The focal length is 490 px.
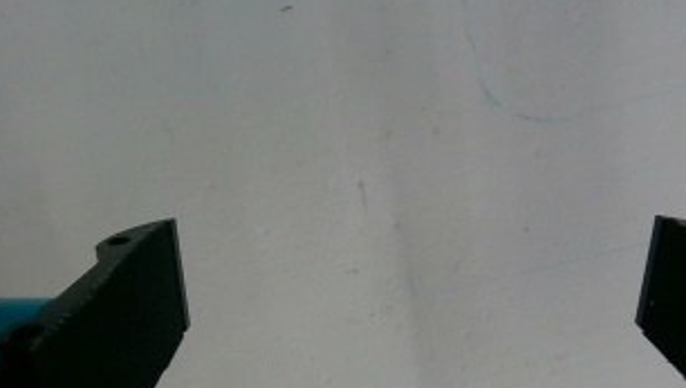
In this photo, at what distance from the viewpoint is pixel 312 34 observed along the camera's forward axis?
0.217 metres

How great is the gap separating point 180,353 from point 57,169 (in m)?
0.111

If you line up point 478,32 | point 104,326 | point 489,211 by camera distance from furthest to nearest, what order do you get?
point 489,211, point 478,32, point 104,326

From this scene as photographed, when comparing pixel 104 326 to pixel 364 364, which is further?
pixel 364 364

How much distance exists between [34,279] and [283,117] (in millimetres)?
154

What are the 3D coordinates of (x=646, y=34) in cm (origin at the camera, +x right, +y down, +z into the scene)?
(13.5, -7.1, 21.3)

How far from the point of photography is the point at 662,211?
233 mm

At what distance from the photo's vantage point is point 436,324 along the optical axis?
252 mm

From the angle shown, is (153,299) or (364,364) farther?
(364,364)

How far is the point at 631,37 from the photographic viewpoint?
0.213 meters

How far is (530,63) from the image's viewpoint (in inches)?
8.56

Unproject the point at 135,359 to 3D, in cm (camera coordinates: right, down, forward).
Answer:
(-3.4, 2.8, 8.1)

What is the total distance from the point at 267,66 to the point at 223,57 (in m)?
0.020

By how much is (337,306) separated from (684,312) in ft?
0.592

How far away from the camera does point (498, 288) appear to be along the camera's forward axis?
0.246 m

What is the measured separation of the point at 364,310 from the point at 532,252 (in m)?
0.090

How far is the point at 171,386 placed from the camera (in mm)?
265

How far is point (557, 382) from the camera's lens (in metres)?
0.259

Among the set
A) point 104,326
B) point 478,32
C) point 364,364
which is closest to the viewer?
point 104,326

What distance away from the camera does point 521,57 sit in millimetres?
217

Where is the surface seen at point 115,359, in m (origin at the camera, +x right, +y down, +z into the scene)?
(-0.035, 0.026, 0.075)

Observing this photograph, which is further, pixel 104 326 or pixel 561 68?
pixel 561 68

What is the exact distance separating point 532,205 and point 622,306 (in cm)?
7.6
